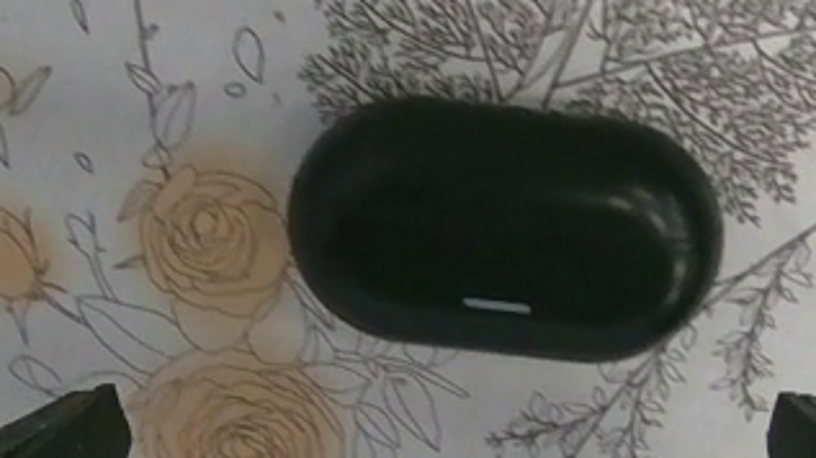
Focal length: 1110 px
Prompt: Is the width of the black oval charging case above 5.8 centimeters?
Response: No

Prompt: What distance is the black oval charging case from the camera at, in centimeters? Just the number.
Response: 16.3

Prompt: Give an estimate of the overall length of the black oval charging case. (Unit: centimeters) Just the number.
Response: 6.6

